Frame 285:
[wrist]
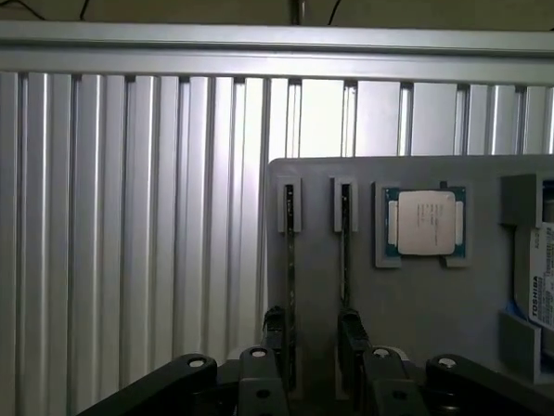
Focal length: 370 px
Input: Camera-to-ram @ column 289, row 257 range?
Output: 0.244 m, roughly.
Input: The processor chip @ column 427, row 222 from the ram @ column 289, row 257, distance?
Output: About 0.093 m, straight-line.
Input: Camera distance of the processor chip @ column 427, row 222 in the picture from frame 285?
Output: Estimated at 0.236 m.
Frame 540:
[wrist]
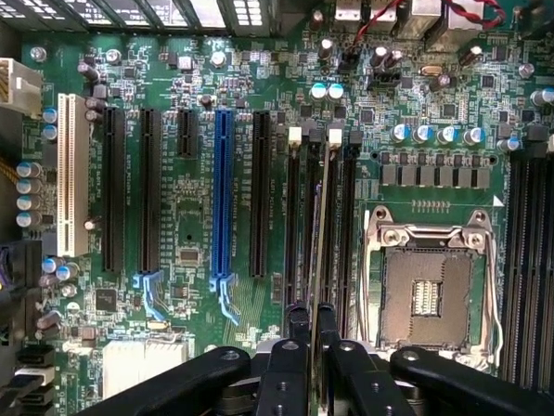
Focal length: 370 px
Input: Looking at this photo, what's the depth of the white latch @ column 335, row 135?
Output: 0.184 m, roughly.
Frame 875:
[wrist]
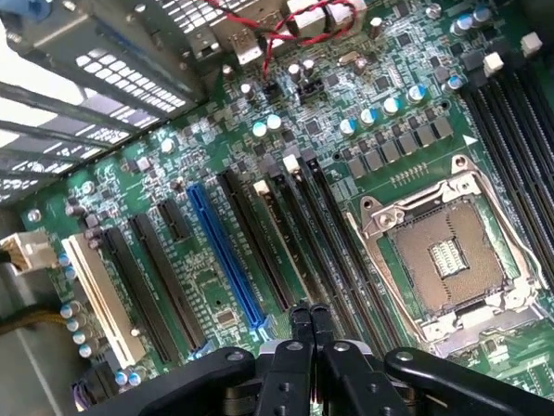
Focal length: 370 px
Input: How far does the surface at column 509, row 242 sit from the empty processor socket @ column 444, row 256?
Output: Around 0.037 m.
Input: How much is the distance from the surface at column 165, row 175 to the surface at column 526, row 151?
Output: Close to 0.207 m.
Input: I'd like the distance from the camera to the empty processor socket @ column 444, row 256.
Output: Somewhere near 0.206 m.
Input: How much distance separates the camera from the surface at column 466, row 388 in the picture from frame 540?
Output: Roughly 0.085 m.
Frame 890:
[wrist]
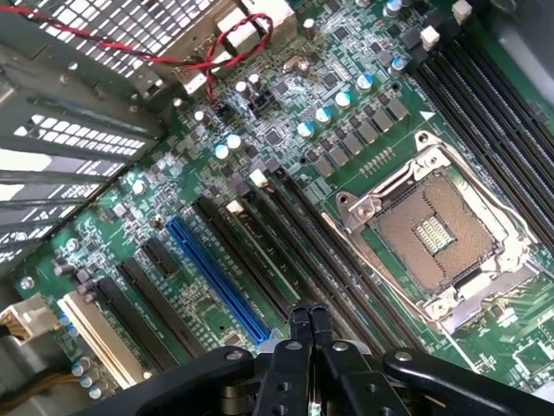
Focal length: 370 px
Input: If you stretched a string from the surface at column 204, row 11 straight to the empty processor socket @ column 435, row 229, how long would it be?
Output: Around 0.168 m, point to point.
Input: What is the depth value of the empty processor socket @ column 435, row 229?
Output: About 0.206 m.
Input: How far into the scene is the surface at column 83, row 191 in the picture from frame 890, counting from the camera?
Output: That's 0.214 m.
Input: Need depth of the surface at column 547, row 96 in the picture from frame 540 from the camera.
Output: Around 0.193 m.
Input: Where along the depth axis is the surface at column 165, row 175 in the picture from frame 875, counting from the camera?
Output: Roughly 0.224 m.
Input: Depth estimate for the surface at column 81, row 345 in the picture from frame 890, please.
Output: Its depth is about 0.230 m.
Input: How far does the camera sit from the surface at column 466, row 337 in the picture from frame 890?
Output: The surface at column 466, row 337 in the picture from frame 890 sits about 0.207 m away.
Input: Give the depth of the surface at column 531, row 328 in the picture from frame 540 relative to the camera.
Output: Its depth is about 0.201 m.
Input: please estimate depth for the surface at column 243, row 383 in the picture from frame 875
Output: Roughly 0.097 m.
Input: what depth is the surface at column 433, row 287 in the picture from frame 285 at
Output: That's 0.249 m.
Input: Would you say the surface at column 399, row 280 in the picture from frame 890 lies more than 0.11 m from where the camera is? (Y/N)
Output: Y
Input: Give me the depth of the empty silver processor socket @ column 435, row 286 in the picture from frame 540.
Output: I'd estimate 0.202 m.
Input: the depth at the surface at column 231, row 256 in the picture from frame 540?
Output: It's roughly 0.206 m from the lens.
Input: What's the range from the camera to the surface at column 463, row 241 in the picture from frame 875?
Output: 0.203 m.
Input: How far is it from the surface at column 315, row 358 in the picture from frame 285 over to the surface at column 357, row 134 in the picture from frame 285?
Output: ~0.160 m
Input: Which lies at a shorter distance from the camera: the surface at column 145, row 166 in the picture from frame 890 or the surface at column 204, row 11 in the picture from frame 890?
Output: The closer one is the surface at column 204, row 11 in the picture from frame 890.
